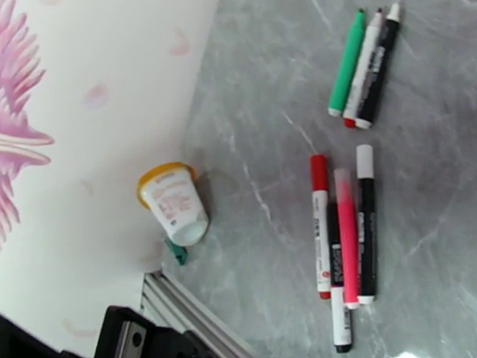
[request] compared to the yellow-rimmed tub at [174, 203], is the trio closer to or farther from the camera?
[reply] closer
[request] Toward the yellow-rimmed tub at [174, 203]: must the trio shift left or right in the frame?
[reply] left
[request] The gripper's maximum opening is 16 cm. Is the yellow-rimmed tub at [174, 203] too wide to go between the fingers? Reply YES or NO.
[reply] NO
